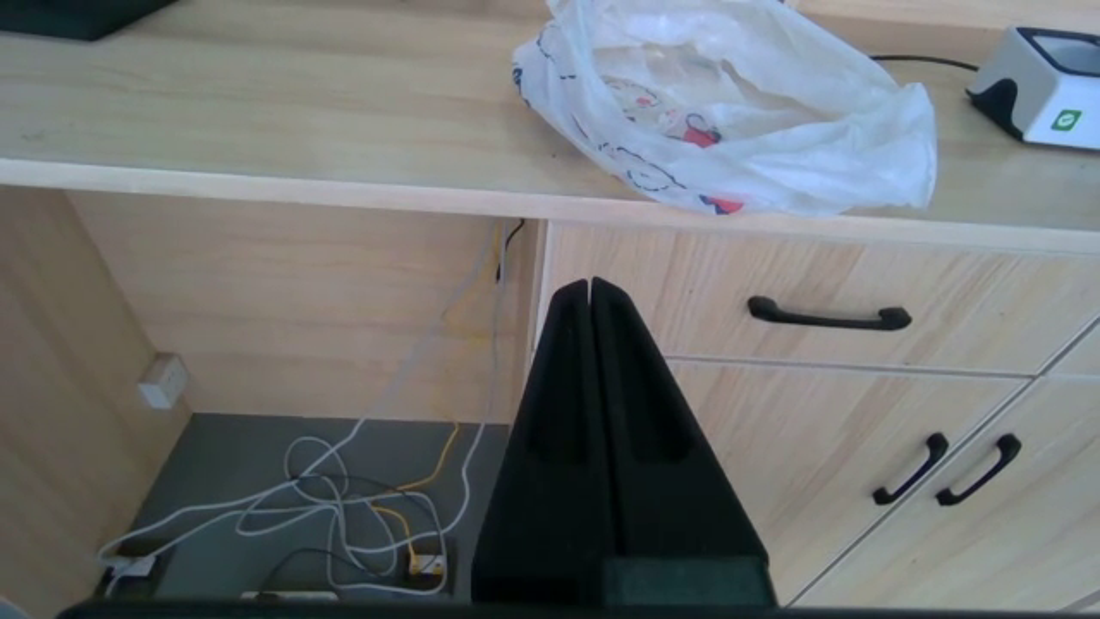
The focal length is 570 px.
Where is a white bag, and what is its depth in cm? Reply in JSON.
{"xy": [708, 95], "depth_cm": 49.0}
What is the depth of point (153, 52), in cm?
47.2
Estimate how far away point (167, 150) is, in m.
0.362
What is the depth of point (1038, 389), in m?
0.508
